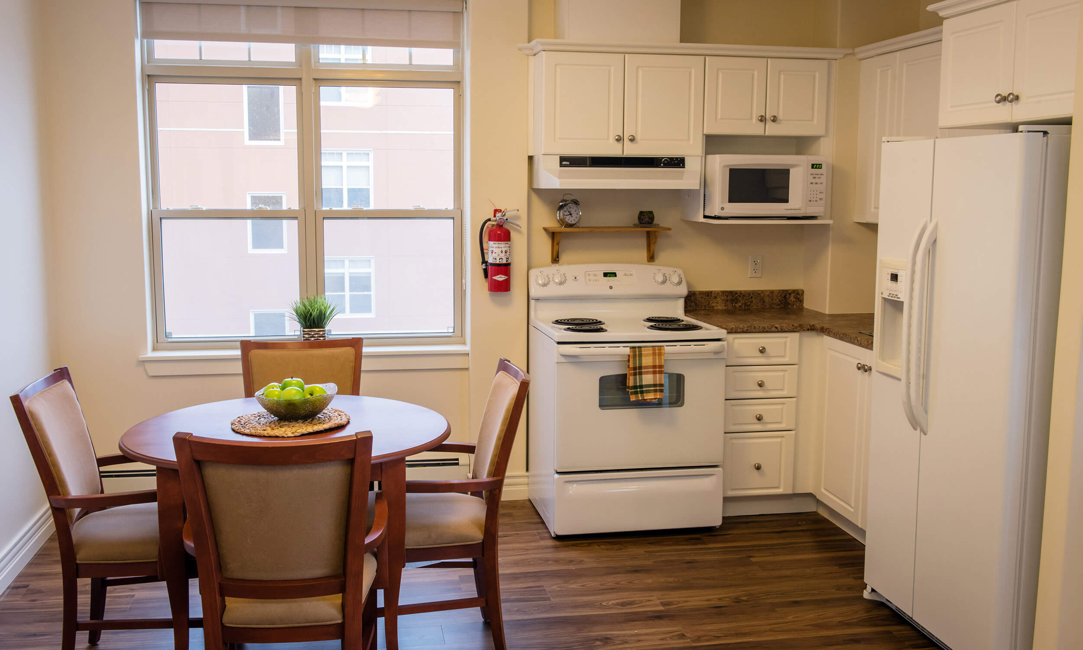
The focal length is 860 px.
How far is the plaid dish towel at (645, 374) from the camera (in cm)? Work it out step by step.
Edges: (645, 346), (645, 401)
Physical size ≈ 22.9 cm
Size in pixels = 401 - 346 = 55 px
Depth = focal length × physical size / size in pixels = 860 × 22.9 / 55 = 358.1 cm
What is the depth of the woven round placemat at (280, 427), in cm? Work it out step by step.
Edges: (230, 426), (349, 420)
Physical size ≈ 35.5 cm
Size in pixels = √((349 - 230)² + (426 - 420)²) = 119 px
Depth = focal length × physical size / size in pixels = 860 × 35.5 / 119 = 256.6 cm
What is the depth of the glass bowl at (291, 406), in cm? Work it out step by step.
Edges: (258, 401), (337, 388)
Physical size ≈ 23.8 cm
Size in pixels = √((337 - 258)² + (401 - 388)²) = 80 px
Depth = focal length × physical size / size in pixels = 860 × 23.8 / 80 = 255.8 cm
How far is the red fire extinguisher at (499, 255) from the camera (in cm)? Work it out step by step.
Edges: (503, 209), (489, 291)
Physical size ≈ 38.4 cm
Size in pixels = √((503 - 489)² + (291 - 209)²) = 83 px
Depth = focal length × physical size / size in pixels = 860 × 38.4 / 83 = 397.9 cm
